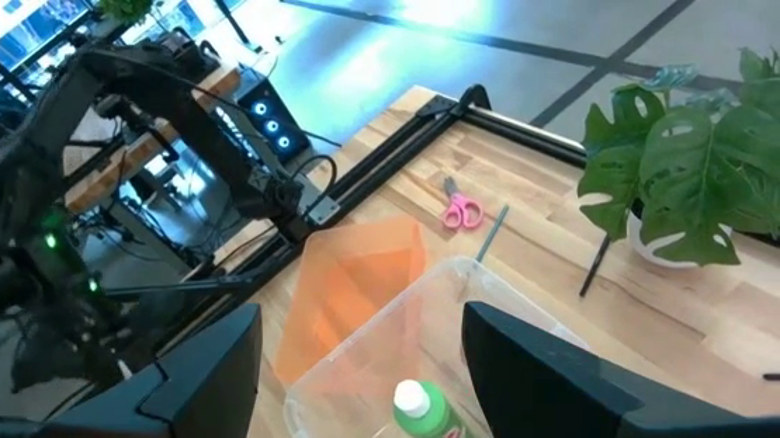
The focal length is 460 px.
<question>If you cut the photo in half but wanted to keep the leafy plant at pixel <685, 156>, which half would you keep, right or left? Return JSON.</question>
<answer>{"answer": "right"}</answer>
<question>For an arm entering from the right edge of the camera's view, which of the leafy plant or the green paint bottle at pixel <425, 414> is first in line? Return JSON.</question>
<answer>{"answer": "the leafy plant"}</answer>
